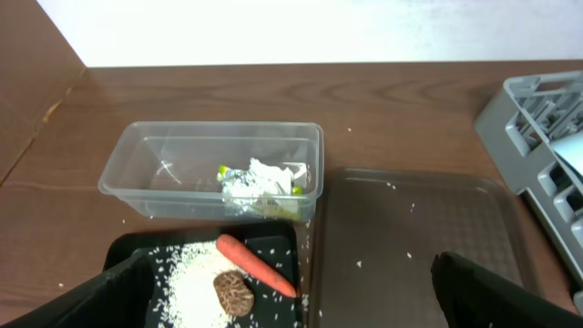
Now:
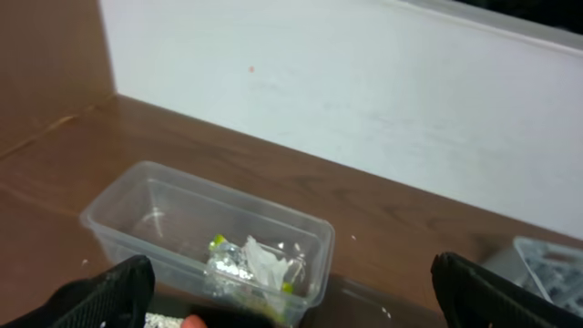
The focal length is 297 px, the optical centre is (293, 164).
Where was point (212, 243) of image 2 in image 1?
[219, 175]
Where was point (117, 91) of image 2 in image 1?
[86, 66]
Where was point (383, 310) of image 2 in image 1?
[388, 184]
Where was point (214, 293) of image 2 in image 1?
[236, 214]
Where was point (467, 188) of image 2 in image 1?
[456, 44]
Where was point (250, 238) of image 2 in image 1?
[252, 160]
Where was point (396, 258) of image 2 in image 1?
[394, 136]
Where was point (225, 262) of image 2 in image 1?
[237, 186]
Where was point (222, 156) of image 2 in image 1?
[206, 94]
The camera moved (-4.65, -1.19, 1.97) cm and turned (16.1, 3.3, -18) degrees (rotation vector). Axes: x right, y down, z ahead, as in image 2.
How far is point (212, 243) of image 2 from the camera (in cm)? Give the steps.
Same point in image 1: (219, 175)
Lens distortion: small
With the camera's turn undone = (219, 175) rotated by (-16.1, -3.3, 18) degrees = (184, 233)
Disparity in x = 184 - 212 = -28 px
Pixels from centre = 184 - 293 = -109 px
Depth = (focal length * move right - pixels from centre * move ahead) / disparity = (297 * (-4.65) - (-109) * 1.97) / (-28) = (-1381.05 - (-214.73)) / (-28) = -1166.32 / (-28) = 41.7 cm
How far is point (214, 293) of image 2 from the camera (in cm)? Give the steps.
Same point in image 1: (236, 214)
Lens distortion: small
With the camera's turn undone = (236, 214) rotated by (-16.1, -3.3, 18) degrees = (185, 281)
Disparity in x = 185 - 214 = -29 px
Pixels from centre = 185 - 293 = -108 px
Depth = (focal length * move right - pixels from centre * move ahead) / disparity = (297 * (-4.65) - (-108) * 1.97) / (-29) = (-1381.05 - (-212.76)) / (-29) = -1168.29 / (-29) = 40.3 cm
